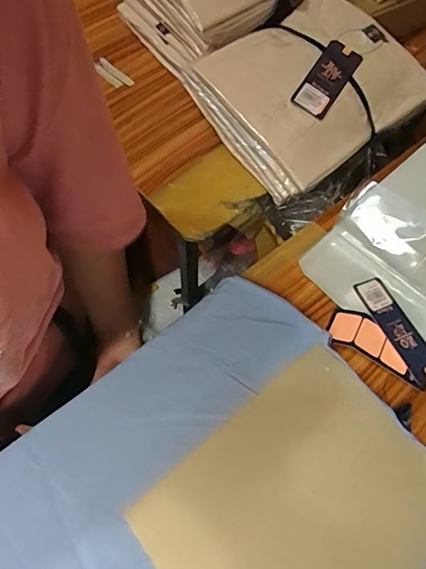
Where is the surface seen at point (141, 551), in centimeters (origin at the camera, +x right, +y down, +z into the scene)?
(-6.2, 23.0, 40.7)

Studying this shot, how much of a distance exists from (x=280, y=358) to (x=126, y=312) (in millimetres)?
186

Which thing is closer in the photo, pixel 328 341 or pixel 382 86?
pixel 328 341

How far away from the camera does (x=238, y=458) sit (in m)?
0.443

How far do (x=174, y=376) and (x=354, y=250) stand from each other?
0.852ft

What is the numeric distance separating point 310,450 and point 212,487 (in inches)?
3.86

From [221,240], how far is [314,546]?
1078mm

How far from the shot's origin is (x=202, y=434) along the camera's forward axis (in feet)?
1.470

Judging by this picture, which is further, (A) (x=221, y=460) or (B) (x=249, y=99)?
(B) (x=249, y=99)

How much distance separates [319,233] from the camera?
55.7cm

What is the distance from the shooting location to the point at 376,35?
0.571 metres

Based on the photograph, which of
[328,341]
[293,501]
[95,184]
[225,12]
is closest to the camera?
[95,184]

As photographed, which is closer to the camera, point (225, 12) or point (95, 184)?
point (95, 184)

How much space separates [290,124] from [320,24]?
0.171m

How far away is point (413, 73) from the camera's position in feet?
1.865

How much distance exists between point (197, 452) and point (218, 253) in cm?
101.9

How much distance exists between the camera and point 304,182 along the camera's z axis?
0.512 m

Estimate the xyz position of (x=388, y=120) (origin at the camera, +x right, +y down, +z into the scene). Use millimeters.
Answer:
(223, -210, 565)

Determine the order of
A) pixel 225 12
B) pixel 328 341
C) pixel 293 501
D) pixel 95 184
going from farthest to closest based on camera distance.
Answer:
pixel 225 12
pixel 328 341
pixel 293 501
pixel 95 184

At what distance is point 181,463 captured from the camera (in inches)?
17.35

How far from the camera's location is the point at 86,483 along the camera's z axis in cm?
42.7

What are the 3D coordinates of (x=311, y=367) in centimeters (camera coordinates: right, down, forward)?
(10.0, 8.3, 47.3)

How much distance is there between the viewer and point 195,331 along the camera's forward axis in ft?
1.619
